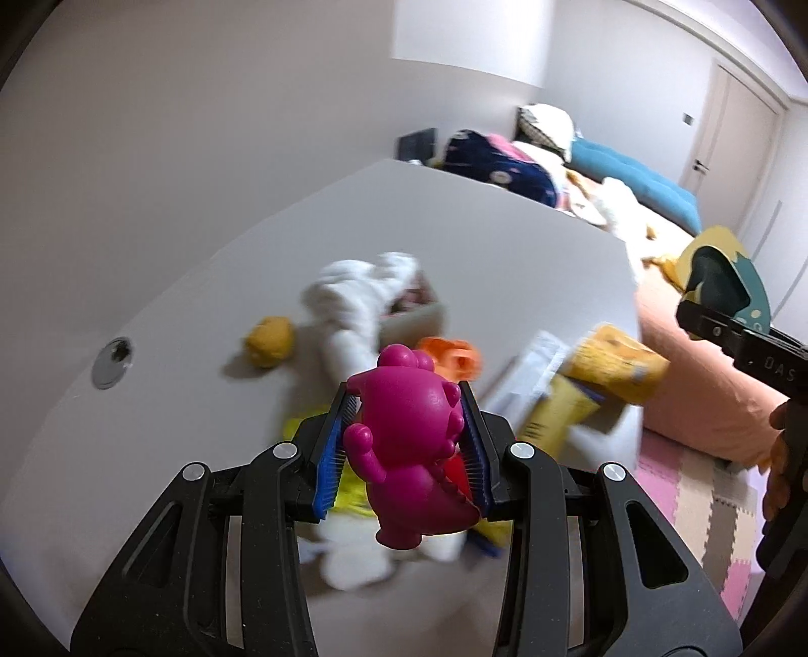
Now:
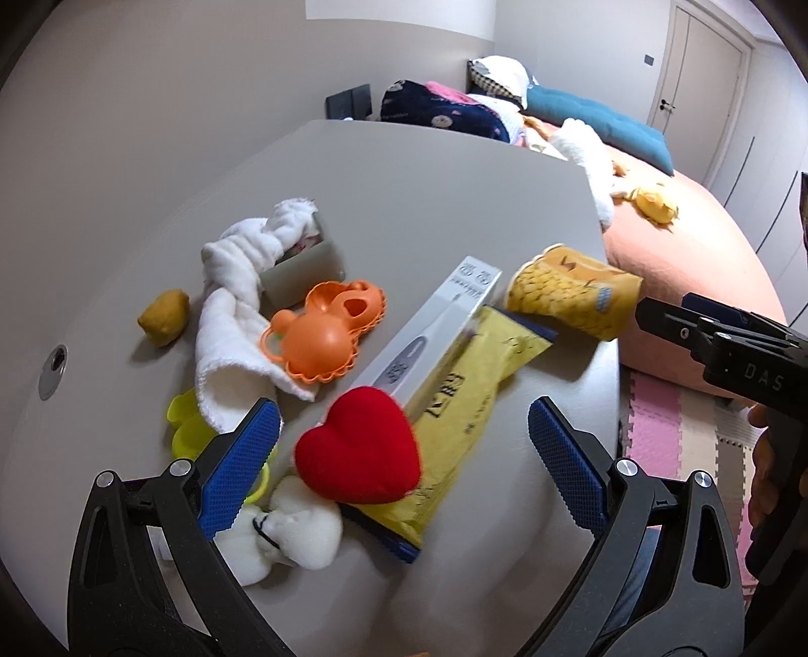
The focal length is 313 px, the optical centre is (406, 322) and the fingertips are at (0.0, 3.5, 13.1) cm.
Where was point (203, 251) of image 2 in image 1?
[325, 291]
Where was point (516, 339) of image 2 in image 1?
[576, 400]
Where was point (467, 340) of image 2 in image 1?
[542, 398]
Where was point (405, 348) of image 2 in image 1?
[500, 400]
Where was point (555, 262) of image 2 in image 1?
[604, 339]
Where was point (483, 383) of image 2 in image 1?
[555, 431]
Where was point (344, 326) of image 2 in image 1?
[453, 377]
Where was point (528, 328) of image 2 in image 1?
[584, 392]
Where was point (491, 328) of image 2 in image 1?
[561, 391]
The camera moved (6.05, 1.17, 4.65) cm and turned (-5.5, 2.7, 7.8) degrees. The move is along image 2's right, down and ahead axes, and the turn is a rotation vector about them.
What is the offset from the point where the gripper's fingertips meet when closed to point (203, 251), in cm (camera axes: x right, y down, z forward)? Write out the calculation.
Match in image 1: (325, 291)
Lens distortion: too large to triangulate
Depth by eye: about 16.9 cm
Right of the camera: about -13.3 cm
Down from the camera: about -4.6 cm
From the fingertips = (right, down, depth) - fingertips = (-13.3, -4.6, 16.9) - (0.0, 3.5, 13.1) = (-13.3, -8.1, 3.8) cm
Between the fingers? no
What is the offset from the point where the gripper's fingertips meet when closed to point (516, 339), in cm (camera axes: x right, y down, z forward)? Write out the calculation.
Match in image 1: (576, 400)
Lens distortion: too large to triangulate
Depth by eye: about 15.7 cm
Right of the camera: about 5.8 cm
Down from the camera: about 0.9 cm
From the fingertips = (right, down, depth) - fingertips = (5.8, 0.9, 15.7) - (0.0, 3.5, 13.1) = (5.8, -2.6, 2.6) cm
Between the fingers? no
